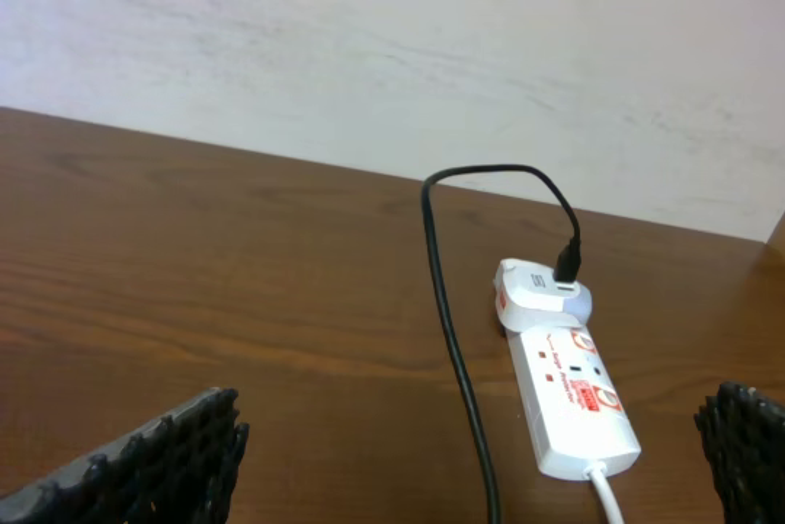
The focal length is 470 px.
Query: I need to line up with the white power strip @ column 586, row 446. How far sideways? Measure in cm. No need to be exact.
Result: right 7 centimetres
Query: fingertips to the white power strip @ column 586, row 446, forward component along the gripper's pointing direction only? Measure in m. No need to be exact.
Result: 0.14 metres
